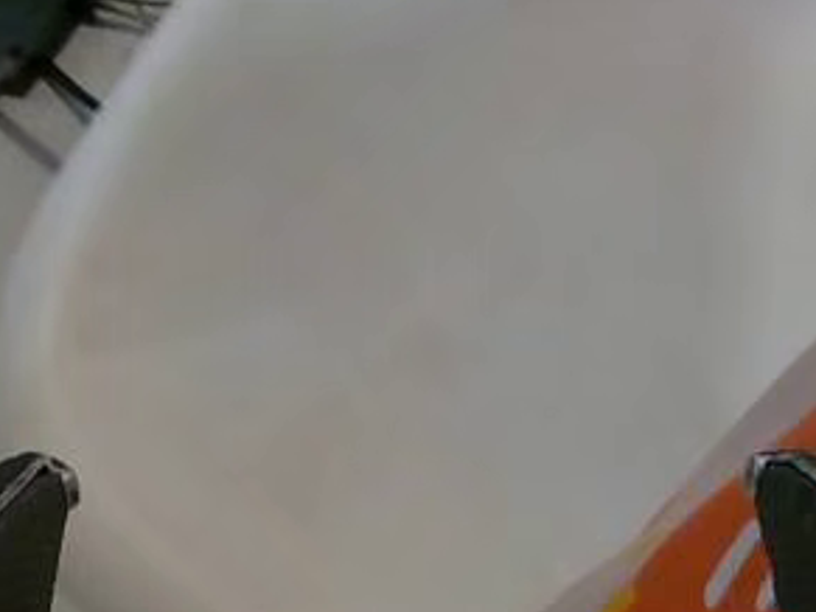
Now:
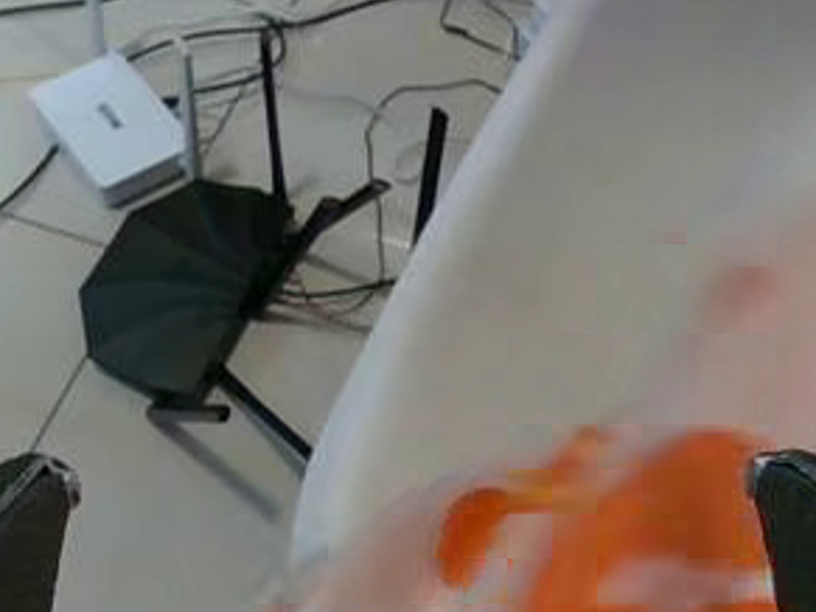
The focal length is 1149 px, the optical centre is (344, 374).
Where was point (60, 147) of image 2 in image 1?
out of view
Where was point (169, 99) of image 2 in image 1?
out of view
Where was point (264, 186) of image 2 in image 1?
out of view
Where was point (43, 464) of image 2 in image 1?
on the gripper
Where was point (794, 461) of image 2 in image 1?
on the gripper
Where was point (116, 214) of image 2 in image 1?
out of view
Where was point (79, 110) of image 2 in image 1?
out of view
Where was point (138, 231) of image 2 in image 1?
out of view
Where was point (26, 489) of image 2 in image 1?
on the gripper
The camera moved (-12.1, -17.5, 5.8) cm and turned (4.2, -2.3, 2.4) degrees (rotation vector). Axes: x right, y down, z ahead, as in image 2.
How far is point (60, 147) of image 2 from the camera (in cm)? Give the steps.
In image 1: out of view, so can't triangulate
Depth ≈ 105.0 cm
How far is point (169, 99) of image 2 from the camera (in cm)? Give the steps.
In image 1: out of view, so can't triangulate
Depth ≈ 107.5 cm
